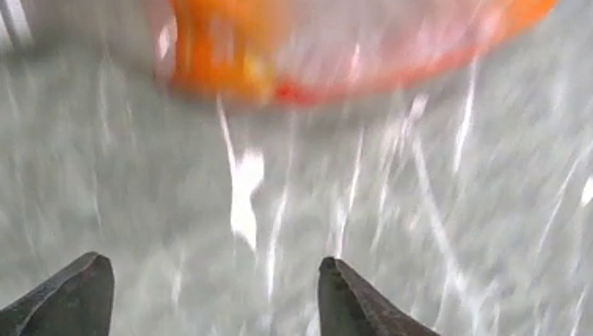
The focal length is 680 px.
(1) Find the depth of point x=192, y=206. No need to be exact.
Solution: 24 cm
(2) Find the depth of point x=33, y=99. No need to be exact.
Solution: 21 cm
(3) Find the depth of point x=371, y=239. No need to be exact.
Solution: 27 cm
